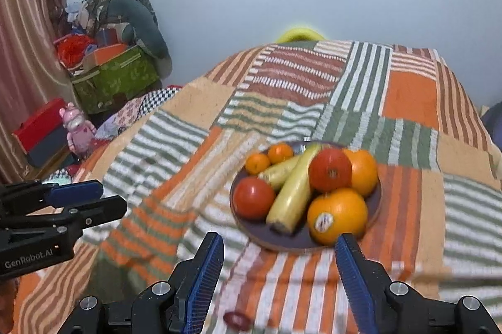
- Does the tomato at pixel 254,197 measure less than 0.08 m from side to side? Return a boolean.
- true
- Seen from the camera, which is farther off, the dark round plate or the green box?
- the green box
